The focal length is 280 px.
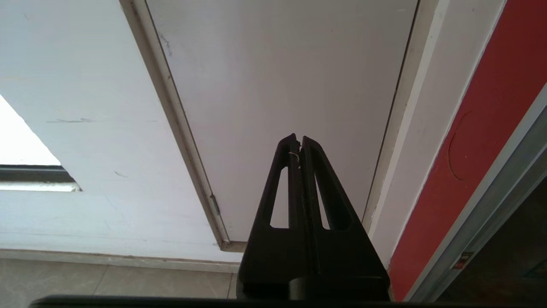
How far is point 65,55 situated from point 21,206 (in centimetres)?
81.0

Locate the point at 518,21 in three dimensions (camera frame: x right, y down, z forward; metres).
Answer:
(0.367, -0.202, 0.423)

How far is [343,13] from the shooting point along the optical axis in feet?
1.694

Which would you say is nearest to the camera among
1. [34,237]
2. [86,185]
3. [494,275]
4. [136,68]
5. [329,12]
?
[329,12]

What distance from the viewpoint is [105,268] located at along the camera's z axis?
129.8cm

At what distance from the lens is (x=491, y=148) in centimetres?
47.9

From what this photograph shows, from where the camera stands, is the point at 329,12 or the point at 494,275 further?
the point at 494,275

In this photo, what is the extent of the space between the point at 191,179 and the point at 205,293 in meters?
0.618

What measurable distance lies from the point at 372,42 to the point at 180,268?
119.3 centimetres

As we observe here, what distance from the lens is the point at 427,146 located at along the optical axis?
2.173 ft

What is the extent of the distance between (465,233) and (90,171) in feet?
3.343

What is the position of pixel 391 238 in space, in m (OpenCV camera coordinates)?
(0.393, 0.280, 0.942)

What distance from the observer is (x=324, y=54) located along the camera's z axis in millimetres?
572

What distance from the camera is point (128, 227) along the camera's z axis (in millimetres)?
1075

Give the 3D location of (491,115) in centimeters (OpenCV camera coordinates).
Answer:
(37.2, -6.8, 47.9)

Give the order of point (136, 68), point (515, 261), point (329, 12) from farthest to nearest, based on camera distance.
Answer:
point (515, 261) > point (136, 68) > point (329, 12)

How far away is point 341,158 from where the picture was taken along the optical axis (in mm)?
763

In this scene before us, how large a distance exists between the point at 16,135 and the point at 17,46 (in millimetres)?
442

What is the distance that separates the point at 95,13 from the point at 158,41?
116 millimetres

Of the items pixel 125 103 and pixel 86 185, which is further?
pixel 86 185

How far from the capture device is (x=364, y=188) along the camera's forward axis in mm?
837

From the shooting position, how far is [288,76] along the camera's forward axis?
612mm

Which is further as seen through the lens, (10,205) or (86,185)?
(10,205)
